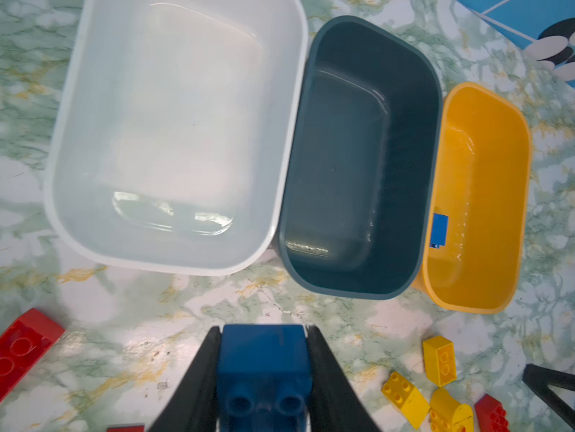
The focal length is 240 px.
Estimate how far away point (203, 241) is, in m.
0.244
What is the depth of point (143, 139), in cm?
22.8
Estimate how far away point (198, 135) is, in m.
0.244
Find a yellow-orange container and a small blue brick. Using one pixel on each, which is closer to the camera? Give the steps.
Yellow-orange container: pixel (467, 276), depth ≈ 34.2 cm
Small blue brick: pixel (263, 366), depth ≈ 7.4 cm
Depths: 7.4 < 34.2
Closer to the camera: small blue brick
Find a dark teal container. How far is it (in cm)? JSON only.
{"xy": [349, 237], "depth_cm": 29.8}
